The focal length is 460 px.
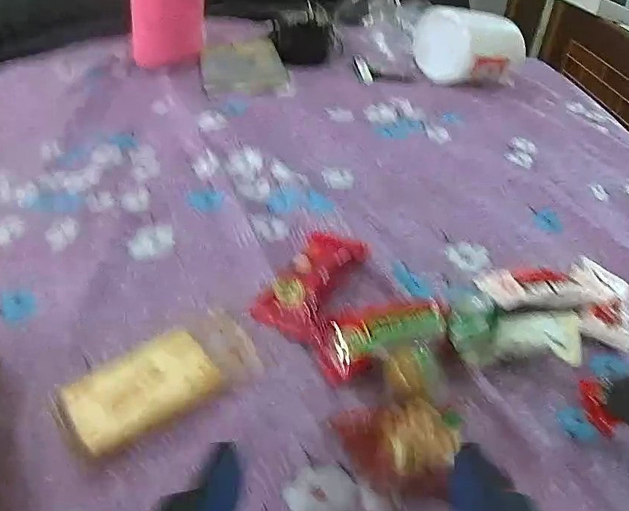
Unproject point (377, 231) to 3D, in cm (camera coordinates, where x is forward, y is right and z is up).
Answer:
(27.0, 3.7, 1.5)

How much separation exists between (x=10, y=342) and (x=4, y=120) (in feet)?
0.962

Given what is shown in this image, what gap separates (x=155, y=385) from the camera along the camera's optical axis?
175mm

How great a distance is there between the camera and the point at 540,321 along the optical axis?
198mm

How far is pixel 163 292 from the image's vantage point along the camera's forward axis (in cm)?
22.3

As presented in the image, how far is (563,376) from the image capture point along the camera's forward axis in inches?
8.04

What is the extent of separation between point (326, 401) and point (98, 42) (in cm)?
56.1

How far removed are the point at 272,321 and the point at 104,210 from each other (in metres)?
0.140

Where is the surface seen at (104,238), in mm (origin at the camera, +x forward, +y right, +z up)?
(249, -122, 13)

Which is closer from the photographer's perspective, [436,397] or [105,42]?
[436,397]

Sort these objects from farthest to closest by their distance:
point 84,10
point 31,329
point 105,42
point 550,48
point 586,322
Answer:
1. point 550,48
2. point 84,10
3. point 105,42
4. point 586,322
5. point 31,329

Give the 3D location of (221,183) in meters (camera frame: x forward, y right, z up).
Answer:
(0.288, -0.059, 0.047)

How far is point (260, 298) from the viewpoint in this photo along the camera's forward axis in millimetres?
217

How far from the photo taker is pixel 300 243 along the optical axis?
0.828ft

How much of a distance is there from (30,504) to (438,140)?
371 millimetres

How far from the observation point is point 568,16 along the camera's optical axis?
1101 millimetres

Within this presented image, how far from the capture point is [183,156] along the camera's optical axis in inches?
12.35

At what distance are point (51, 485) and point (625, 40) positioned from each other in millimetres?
1342

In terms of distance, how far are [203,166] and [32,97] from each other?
0.270 metres

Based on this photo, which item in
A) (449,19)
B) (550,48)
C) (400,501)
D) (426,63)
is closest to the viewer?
(400,501)

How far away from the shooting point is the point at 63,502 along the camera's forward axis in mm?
142

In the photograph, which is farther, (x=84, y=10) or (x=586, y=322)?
(x=84, y=10)

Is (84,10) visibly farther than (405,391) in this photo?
Yes
